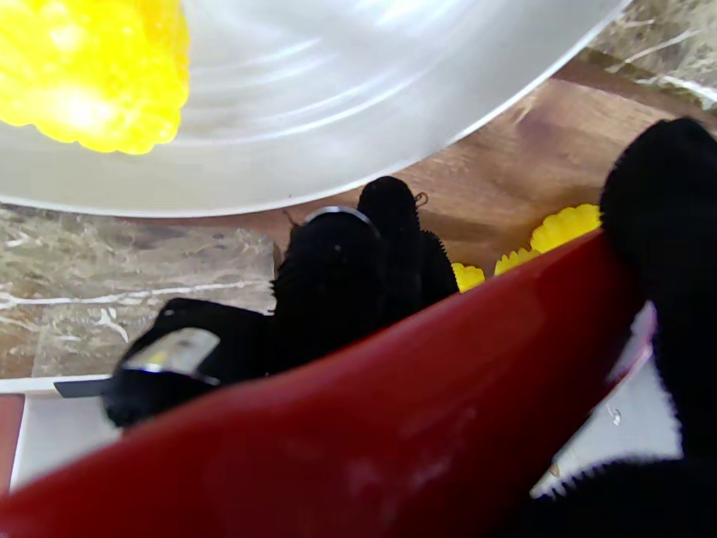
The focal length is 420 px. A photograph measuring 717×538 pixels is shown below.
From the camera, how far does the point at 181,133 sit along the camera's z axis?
0.149m

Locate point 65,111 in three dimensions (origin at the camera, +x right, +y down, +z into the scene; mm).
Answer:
(-71, -39, 105)

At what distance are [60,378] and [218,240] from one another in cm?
30.4

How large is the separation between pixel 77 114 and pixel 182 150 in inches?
1.78

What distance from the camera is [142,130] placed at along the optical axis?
11.4cm

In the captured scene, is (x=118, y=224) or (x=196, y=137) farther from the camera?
(x=118, y=224)

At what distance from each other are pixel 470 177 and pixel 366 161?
0.072 meters

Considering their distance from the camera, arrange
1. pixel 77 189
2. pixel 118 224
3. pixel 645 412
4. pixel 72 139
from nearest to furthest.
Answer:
pixel 72 139
pixel 77 189
pixel 118 224
pixel 645 412

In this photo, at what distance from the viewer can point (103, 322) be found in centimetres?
31.9

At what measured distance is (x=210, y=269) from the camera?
266 millimetres

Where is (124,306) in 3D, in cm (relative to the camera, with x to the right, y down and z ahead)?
(-16.1, 2.6, 29.7)

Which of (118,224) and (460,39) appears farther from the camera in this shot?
(118,224)

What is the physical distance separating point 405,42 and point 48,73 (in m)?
0.096

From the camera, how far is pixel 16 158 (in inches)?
5.19

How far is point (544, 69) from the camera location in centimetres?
11.7

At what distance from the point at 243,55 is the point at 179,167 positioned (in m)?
0.044

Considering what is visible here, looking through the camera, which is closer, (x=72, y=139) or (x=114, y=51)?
(x=114, y=51)

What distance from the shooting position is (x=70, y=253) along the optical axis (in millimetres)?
230

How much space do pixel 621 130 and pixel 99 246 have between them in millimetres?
264

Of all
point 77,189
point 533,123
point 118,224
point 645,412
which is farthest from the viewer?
point 645,412

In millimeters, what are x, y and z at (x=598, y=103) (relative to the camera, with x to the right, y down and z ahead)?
(97, -67, 162)

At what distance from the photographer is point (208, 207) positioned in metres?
0.152

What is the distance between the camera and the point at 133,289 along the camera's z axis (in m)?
0.278
